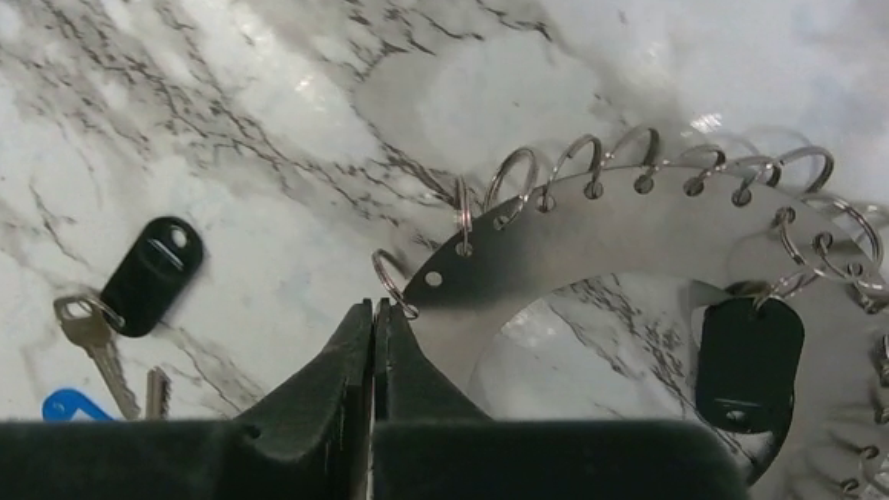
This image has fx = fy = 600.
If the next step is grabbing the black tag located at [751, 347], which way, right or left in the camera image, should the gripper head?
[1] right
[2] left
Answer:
1
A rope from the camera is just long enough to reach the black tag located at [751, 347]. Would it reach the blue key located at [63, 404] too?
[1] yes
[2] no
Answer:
2
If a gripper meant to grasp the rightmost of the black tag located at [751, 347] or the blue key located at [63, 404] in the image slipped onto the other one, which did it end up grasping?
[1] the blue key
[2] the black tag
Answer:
1
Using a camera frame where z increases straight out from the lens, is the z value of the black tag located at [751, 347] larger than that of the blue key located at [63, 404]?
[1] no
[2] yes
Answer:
1
